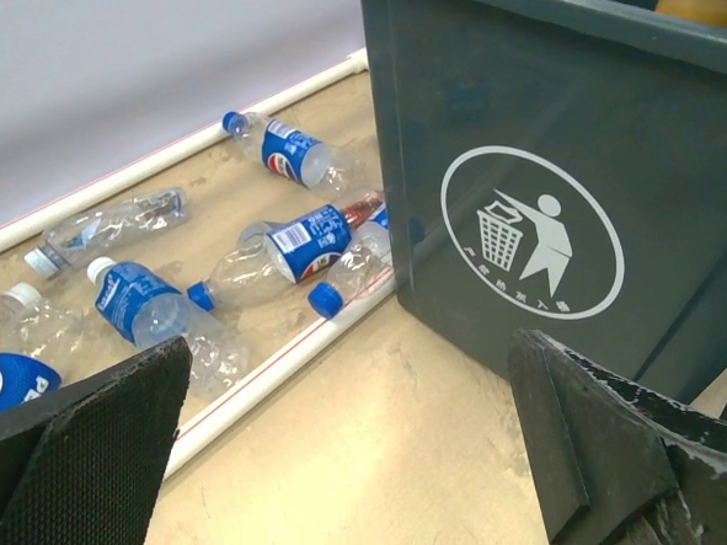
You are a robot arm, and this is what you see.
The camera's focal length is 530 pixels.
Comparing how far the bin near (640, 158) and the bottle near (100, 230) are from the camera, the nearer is the bin.
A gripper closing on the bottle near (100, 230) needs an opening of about 5.0 cm.
